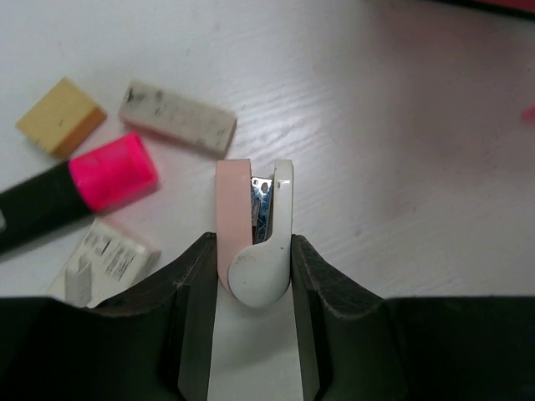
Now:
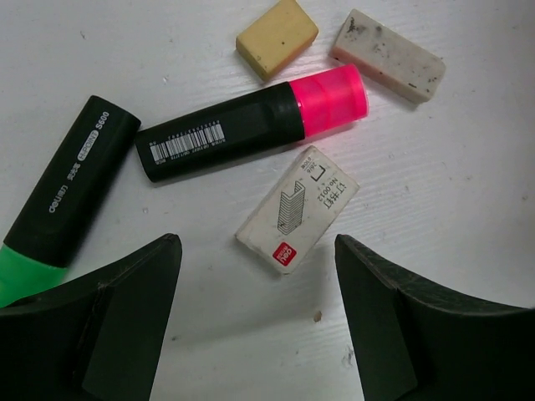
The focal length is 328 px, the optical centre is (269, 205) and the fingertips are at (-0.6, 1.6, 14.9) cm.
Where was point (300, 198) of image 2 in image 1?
[87, 273]
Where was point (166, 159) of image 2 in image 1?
out of view
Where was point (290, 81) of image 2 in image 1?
[70, 160]
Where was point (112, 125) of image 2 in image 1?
out of view
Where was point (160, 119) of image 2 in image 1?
out of view
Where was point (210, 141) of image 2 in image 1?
out of view
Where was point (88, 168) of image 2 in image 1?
out of view
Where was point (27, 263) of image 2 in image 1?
out of view
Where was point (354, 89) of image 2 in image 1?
[134, 158]
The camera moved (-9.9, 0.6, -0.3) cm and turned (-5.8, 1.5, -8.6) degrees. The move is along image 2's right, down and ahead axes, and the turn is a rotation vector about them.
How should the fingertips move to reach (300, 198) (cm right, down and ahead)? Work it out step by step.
Match in image 1: (87, 273)
Lens distortion: small
Corrected for the turn = (87, 273) rotated by (5.8, -1.5, 8.6) degrees = (72, 211)
Shift in x = 72 - 300 = -228 px
Pixels from centre = 72 - 269 = -197 px
Depth = (focal length * move right - pixels from centre * move ahead) / shift = (328 * (-9.9) - (-197) * (-0.3)) / (-228) = (-3247.2 - 59.1) / (-228) = -3306.3 / (-228) = 14.5 cm
Right of the camera = (x - centre x) * depth / focal length = (300 - 269) * 14.5 / 328 = 1.4 cm
Down from the camera = (y - centre y) * depth / focal length = (198 - 205) * 14.5 / 328 = -0.3 cm
From the fingertips = (right, down, depth) - fingertips = (1.4, -0.3, 14.5) - (-0.6, 1.6, 14.9) = (2.0, -1.9, -0.4) cm
Would the fingertips close on that exact spot? maybe
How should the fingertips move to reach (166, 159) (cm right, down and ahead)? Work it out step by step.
Match in image 1: out of view, so can't triangulate
Estimated depth ~ 14.1 cm
Right of the camera = (x - centre x) * depth / focal length = (166 - 269) * 14.1 / 328 = -4.4 cm
Down from the camera = (y - centre y) * depth / focal length = (159 - 205) * 14.1 / 328 = -2.0 cm
From the fingertips = (right, down, depth) - fingertips = (-4.4, -2.0, 14.1) - (-0.6, 1.6, 14.9) = (-3.8, -3.6, -0.8) cm
Would the fingertips close on that exact spot? no
